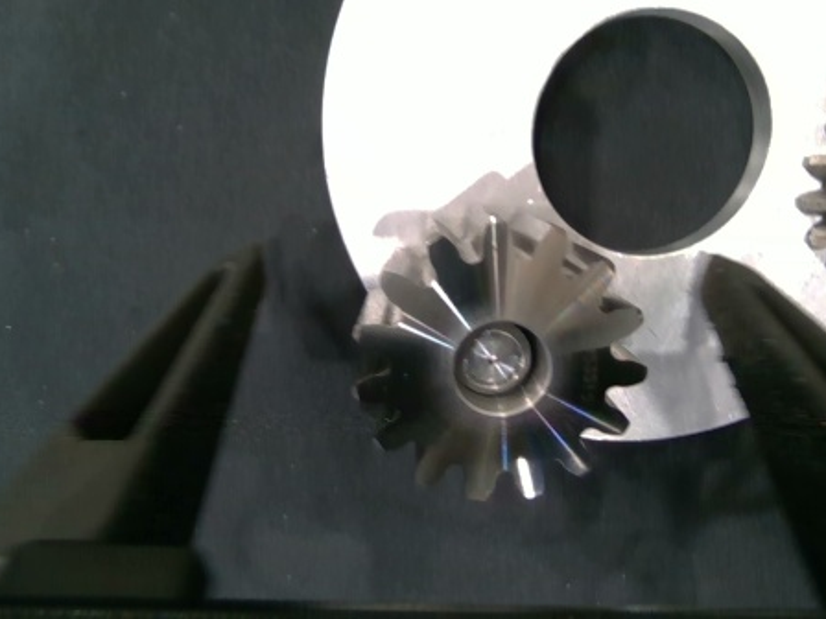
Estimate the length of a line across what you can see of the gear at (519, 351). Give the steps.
Real size ≈ 4.6 cm
Endpoints: (378, 419), (621, 303)
Size in pixels = sqrt((621 - 378)^2 + (419 - 303)^2) = 269 px
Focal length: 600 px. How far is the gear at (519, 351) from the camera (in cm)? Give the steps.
Distance = focal length * real size / size in pixels = 600 * 4.6 / 269 = 10.3 cm
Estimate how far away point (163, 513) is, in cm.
7.8
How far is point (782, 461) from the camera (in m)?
0.094
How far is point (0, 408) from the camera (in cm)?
14.5
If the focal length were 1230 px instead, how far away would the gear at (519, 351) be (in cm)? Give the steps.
Distance = focal length * real size / size in pixels = 1230 * 4.6 / 269 = 21.0 cm
